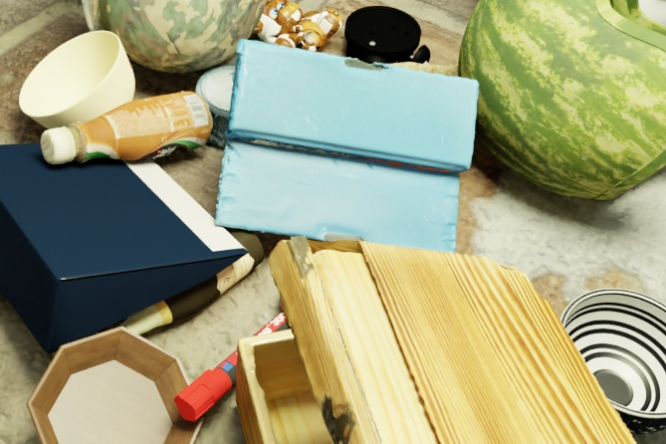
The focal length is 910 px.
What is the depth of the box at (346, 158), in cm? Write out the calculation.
Edge pixels: (225, 131), (468, 166)
True span ≈ 22.5 cm
Span in the image = √((468 − 225)² + (166 − 131)²) = 246 px
Depth = focal length × true span / span in the image = 910 × 22.5 / 246 = 83.2 cm
